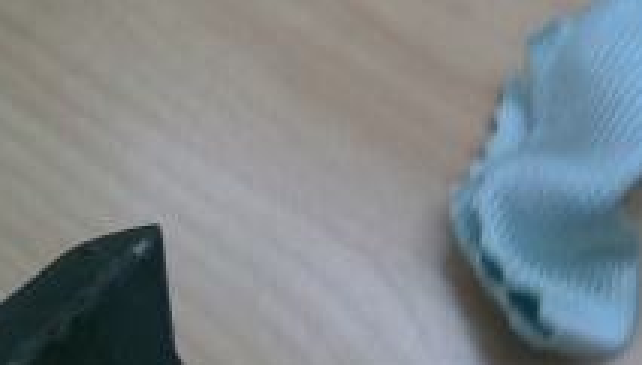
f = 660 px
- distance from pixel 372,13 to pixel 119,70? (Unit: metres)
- Around 0.092 metres.
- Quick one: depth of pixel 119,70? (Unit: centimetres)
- I'd say 24.1 centimetres.
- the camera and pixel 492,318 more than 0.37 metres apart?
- nope
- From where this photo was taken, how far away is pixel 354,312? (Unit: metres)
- 0.189 metres.
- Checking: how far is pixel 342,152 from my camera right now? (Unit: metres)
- Maybe 0.217 metres.
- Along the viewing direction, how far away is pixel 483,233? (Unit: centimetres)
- Estimated at 17.1 centimetres.
